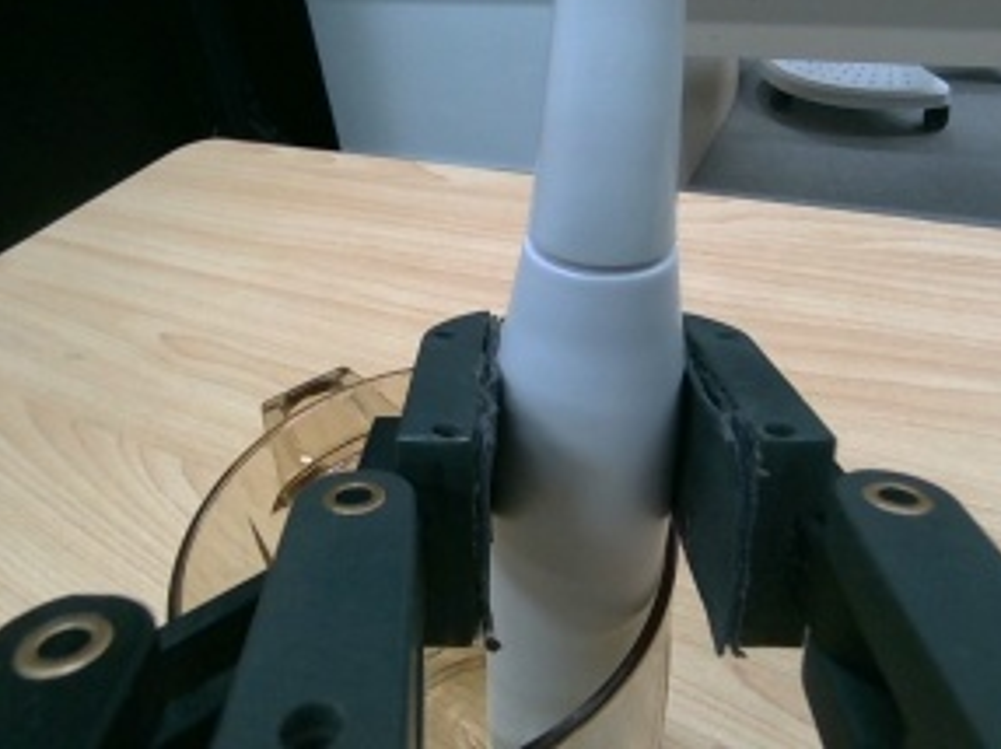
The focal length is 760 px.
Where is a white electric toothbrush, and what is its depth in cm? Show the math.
Position in the image: (593, 337)
Opposite edges: (506, 324), (681, 330)
Size in the image = sqrt((681 - 506)^2 + (330 - 324)^2) = 175 px
True size ≈ 2.0 cm
Distance = focal length * true size / size in the image = 760 * 2.0 / 175 = 8.7 cm
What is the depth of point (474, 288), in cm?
34.3
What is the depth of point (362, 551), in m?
0.06
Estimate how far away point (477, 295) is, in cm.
33.9
